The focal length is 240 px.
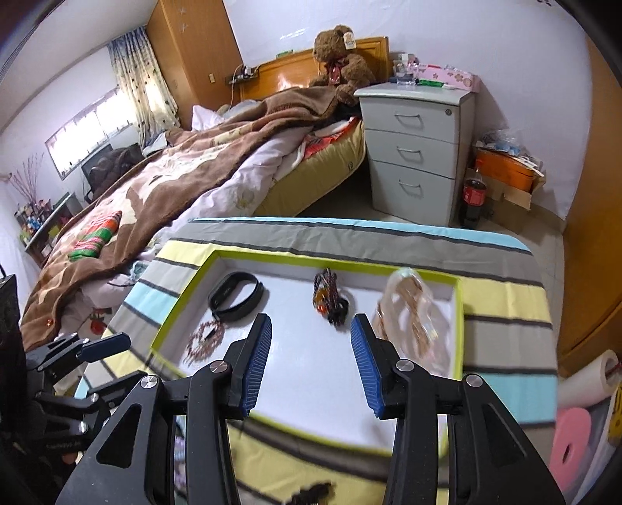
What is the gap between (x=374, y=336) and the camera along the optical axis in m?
0.096

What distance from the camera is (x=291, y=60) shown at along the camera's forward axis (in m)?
1.206

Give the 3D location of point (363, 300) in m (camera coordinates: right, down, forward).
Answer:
(0.053, 0.038, 0.229)

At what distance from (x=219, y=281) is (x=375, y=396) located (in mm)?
261

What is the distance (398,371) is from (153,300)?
1.143ft

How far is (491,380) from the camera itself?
0.139 m

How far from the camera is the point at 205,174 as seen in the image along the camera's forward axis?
781 mm

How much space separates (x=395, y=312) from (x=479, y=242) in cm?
16.8

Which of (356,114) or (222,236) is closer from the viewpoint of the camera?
(222,236)

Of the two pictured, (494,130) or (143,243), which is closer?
(143,243)

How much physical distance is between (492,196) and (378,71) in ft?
2.643

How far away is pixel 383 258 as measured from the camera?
10.27 inches

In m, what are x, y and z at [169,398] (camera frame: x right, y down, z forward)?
(-0.045, 0.044, 0.058)

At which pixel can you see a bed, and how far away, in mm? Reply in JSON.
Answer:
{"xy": [175, 183], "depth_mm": 743}

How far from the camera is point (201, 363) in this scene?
0.215 m

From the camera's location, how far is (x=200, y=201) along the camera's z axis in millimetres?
592

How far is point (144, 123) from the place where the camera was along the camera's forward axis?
5.845 feet

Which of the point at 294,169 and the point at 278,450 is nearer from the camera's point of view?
the point at 278,450
